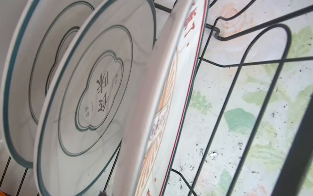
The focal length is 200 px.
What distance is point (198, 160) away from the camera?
0.291 m

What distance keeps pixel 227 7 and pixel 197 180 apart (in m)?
0.220

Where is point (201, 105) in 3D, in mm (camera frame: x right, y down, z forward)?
(56, 9, 287)

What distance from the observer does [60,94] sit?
117 millimetres

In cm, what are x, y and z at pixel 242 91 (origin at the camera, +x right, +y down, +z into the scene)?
(10.9, -0.9, 29.4)

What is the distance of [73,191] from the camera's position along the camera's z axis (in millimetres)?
167

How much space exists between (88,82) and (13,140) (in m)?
0.062

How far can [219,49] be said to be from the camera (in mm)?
287

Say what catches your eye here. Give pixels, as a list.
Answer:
- orange sunburst [175,68]

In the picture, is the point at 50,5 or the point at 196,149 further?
the point at 196,149

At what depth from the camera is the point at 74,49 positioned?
11.1 centimetres

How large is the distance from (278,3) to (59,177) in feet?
1.064

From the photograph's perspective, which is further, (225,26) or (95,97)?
(225,26)

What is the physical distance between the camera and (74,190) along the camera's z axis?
167 mm

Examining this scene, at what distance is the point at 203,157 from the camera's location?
291 millimetres

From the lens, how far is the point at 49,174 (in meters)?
0.131
